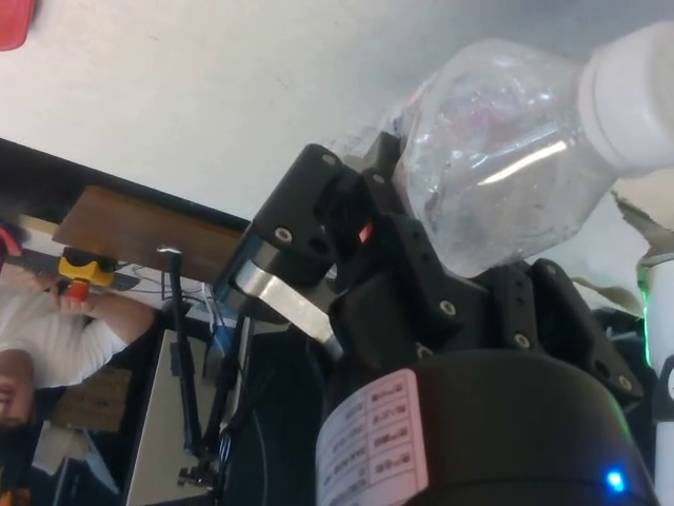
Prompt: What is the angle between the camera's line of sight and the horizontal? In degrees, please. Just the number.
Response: 16

